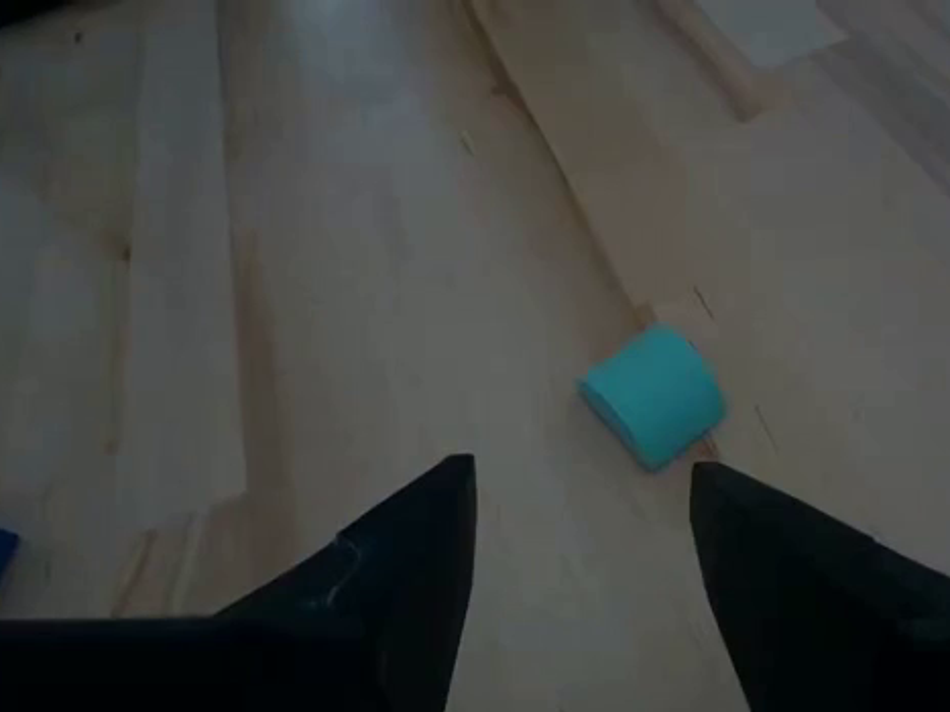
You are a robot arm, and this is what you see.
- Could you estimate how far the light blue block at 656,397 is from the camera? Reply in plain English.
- Looking through the camera, the light blue block at 656,397 is about 18.6 cm away.
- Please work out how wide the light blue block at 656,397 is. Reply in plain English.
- The breadth of the light blue block at 656,397 is about 3.3 cm.
